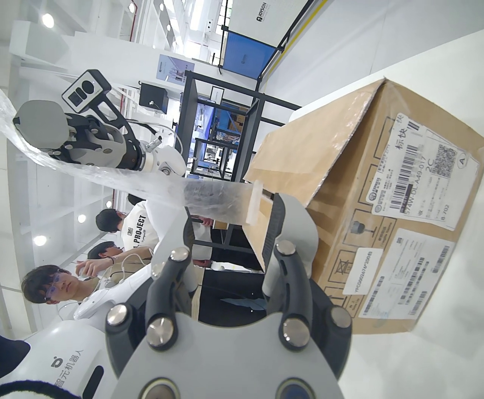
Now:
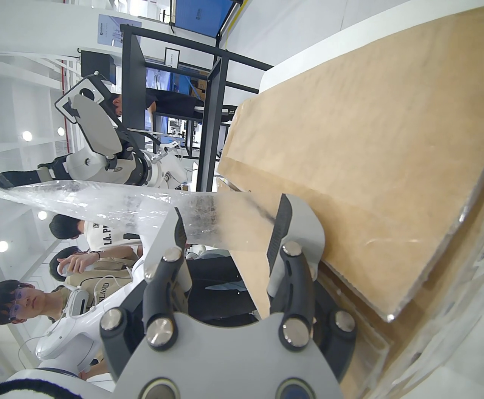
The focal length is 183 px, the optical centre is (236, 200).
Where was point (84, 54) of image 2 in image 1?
[144, 86]
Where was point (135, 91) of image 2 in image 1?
[188, 123]
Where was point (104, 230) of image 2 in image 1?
[140, 232]
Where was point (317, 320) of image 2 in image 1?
on the gripper
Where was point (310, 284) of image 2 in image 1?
on the gripper
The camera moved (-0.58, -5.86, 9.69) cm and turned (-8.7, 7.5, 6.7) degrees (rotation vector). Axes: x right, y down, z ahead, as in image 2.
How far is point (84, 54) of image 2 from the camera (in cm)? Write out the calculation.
Same point in image 1: (144, 86)
Lens distortion: too large to triangulate
Depth by eye: about 246.5 cm
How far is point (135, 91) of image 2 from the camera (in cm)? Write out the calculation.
Same point in image 1: (188, 123)
Lens distortion: too large to triangulate
Depth by eye: about 68.5 cm
